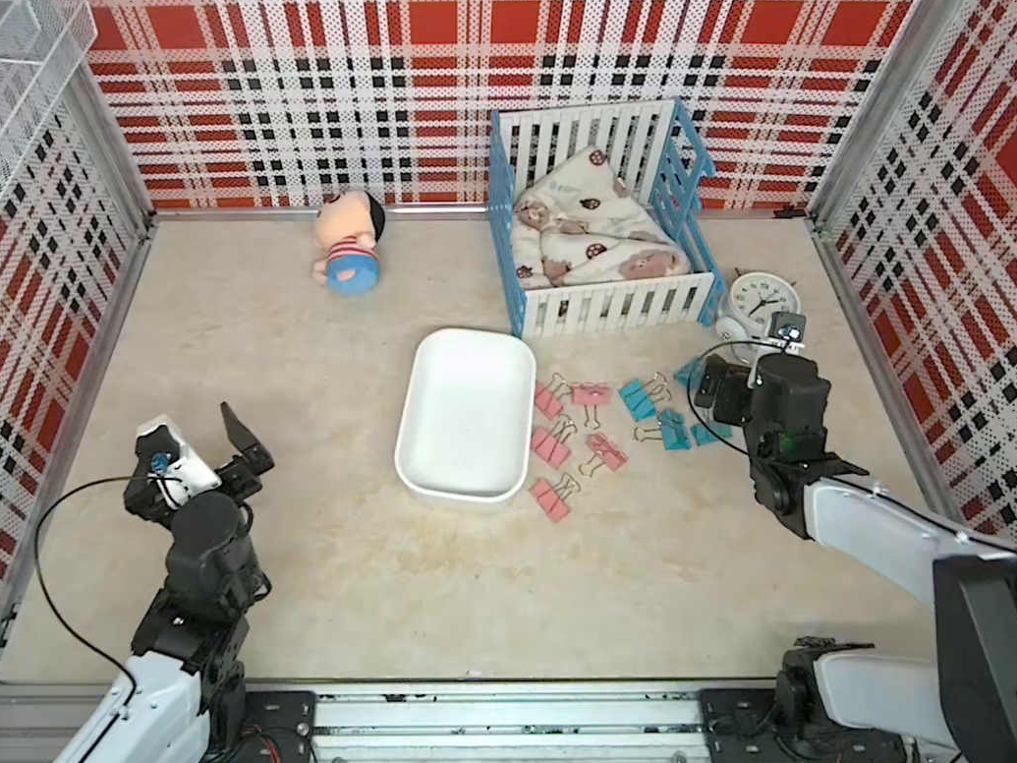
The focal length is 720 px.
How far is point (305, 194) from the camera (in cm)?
128.2
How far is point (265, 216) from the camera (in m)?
1.300
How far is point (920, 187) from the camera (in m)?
1.031
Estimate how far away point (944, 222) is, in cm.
99.0
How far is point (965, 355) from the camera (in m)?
0.944
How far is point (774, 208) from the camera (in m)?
1.263
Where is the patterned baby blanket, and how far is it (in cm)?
(578, 225), 119.2 cm
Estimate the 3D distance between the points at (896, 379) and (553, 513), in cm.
59.3
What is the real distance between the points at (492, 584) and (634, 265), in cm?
47.7
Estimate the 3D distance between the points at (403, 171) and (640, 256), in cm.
43.6
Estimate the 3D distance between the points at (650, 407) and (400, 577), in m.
0.395
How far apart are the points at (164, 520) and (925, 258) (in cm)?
104.3
